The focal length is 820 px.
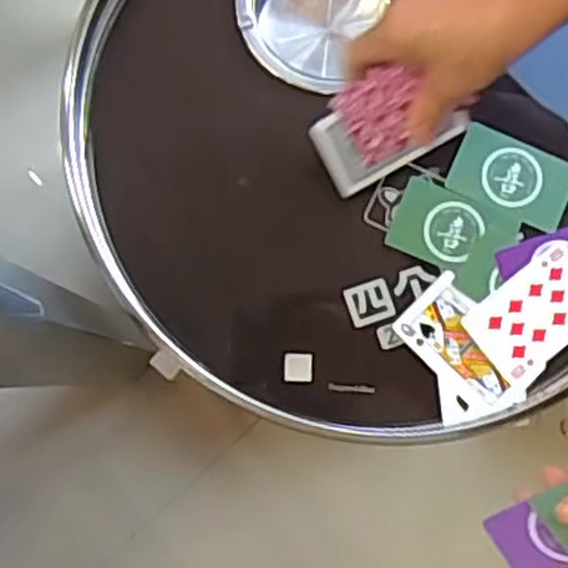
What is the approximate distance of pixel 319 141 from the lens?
543mm

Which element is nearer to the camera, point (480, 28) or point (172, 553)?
point (480, 28)

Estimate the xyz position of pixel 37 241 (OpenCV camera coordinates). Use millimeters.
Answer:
(-315, -55, 1034)

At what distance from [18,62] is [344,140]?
2.587 feet

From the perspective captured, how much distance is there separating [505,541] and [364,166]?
10.00 inches

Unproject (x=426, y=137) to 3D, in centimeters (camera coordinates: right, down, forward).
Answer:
(9.8, -10.1, 56.1)

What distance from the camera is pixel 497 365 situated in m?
0.58

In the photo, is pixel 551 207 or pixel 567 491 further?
pixel 551 207

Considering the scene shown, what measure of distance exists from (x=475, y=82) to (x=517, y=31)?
42 mm

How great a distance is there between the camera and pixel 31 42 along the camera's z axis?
117.6 cm

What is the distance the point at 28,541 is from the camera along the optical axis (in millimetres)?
1085

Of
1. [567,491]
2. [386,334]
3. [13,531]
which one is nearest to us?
[567,491]

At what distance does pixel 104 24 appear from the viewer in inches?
23.93

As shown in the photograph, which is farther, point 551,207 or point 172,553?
point 172,553

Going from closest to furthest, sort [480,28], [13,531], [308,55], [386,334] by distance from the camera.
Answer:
[480,28] < [386,334] < [308,55] < [13,531]

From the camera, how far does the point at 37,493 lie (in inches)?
42.94

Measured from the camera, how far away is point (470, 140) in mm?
601

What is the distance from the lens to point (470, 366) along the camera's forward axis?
1.915 feet

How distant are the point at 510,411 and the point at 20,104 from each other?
872 mm

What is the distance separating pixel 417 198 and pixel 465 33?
0.15 m

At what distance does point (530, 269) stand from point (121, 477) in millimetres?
721

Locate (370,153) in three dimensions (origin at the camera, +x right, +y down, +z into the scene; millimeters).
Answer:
(59, -89, 556)

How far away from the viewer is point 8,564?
42.29 inches
